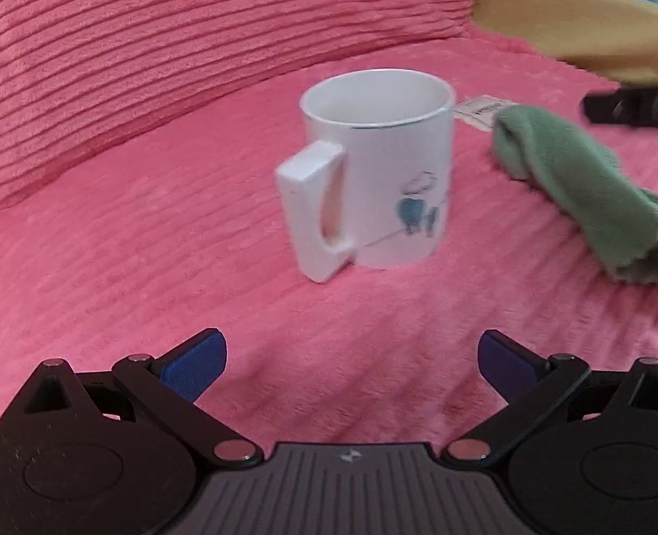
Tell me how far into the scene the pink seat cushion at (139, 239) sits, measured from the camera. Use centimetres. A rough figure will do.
around 27 cm
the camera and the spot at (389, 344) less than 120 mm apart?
no
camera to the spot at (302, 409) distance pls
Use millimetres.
around 177 mm
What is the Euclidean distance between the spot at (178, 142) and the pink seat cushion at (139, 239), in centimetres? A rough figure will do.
around 14 cm
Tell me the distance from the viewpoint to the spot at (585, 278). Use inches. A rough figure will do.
around 8 in
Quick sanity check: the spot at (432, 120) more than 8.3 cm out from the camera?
yes
